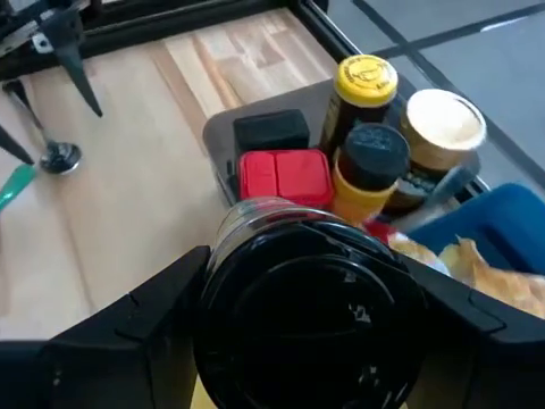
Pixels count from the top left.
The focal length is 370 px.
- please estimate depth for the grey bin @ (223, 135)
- 30.0 centimetres
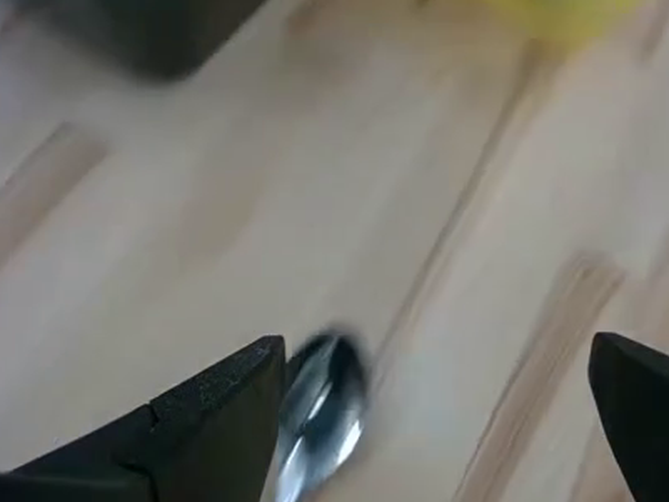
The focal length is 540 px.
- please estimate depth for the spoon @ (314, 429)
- 20.0 centimetres
